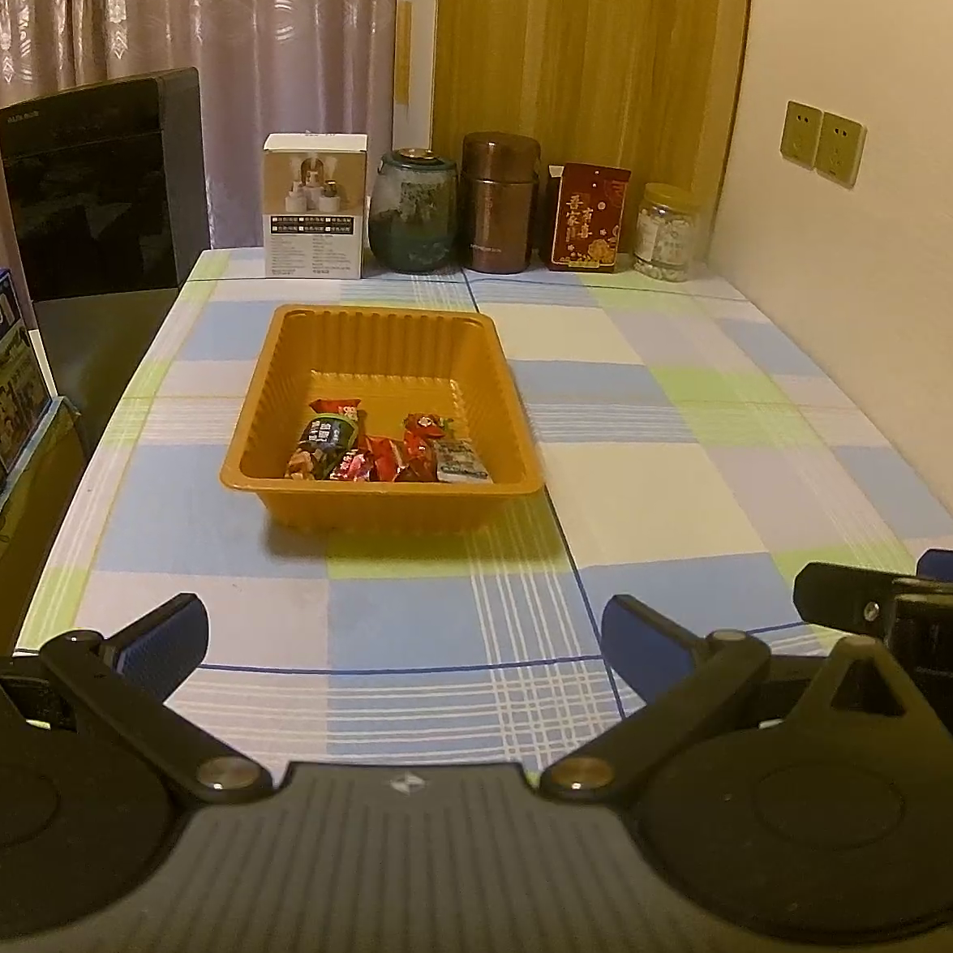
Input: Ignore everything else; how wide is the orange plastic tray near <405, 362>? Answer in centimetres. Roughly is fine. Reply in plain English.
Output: The width of the orange plastic tray near <405, 362> is 21 centimetres.
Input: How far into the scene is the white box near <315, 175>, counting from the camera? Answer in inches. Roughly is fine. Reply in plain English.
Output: The camera is separated from the white box near <315, 175> by 28 inches.
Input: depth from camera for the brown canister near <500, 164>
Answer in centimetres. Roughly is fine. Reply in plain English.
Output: The brown canister near <500, 164> lies at roughly 75 centimetres from the camera.
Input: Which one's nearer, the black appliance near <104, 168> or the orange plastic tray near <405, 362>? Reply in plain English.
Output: When the black appliance near <104, 168> and the orange plastic tray near <405, 362> are compared by distance to the camera, the closer is the orange plastic tray.
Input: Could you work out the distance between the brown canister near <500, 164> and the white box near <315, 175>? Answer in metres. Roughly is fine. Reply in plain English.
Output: Taking depth into account, the brown canister near <500, 164> and the white box near <315, 175> are 0.25 metres apart.
